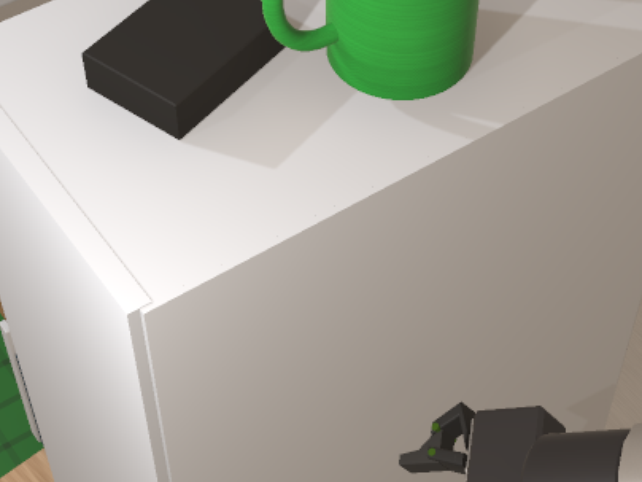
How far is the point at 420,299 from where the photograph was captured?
30.07 inches

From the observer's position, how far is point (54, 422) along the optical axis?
928mm

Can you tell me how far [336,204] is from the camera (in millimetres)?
665

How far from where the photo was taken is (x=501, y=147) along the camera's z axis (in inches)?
27.92

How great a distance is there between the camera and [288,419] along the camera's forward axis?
76.4cm

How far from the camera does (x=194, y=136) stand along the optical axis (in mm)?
693

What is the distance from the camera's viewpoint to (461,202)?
72.2 cm

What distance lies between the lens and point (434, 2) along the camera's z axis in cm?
66.2
